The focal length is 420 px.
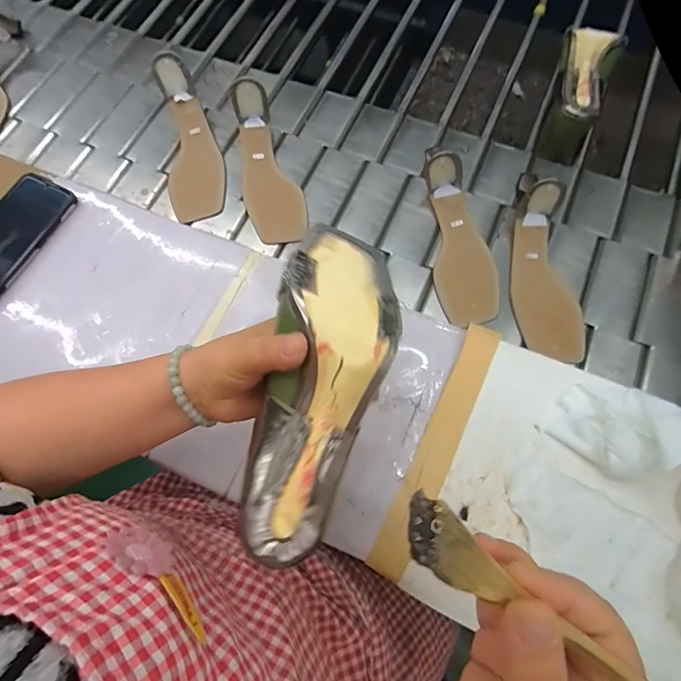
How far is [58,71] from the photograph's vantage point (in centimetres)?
65.4

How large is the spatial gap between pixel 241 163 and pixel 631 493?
0.588 m

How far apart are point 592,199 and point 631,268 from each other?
0.106 m

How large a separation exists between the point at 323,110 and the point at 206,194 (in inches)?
8.50

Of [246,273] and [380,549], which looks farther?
[246,273]

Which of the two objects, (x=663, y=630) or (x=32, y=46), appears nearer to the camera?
(x=663, y=630)

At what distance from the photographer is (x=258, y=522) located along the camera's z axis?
0.252m

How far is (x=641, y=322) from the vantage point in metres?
0.509

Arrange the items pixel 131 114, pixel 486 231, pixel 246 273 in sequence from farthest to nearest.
1. pixel 131 114
2. pixel 486 231
3. pixel 246 273

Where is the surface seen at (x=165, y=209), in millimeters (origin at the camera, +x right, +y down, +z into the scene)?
(-233, -174, 567)

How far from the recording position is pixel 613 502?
38.2 centimetres

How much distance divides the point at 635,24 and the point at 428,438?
0.780 m

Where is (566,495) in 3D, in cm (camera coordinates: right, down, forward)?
(20.4, 14.0, 38.4)

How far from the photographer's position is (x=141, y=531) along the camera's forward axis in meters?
0.245

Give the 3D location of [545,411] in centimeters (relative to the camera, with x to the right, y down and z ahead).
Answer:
(19.7, 6.9, 40.8)

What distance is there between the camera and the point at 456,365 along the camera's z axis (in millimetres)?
429

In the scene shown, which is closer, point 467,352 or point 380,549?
point 380,549

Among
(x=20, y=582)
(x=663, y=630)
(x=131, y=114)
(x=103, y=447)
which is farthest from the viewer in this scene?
(x=131, y=114)

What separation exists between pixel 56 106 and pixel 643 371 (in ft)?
2.845

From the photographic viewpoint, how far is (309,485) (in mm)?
261

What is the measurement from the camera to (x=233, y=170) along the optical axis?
0.585 metres

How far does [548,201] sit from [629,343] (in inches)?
7.47

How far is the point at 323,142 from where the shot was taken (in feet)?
1.966
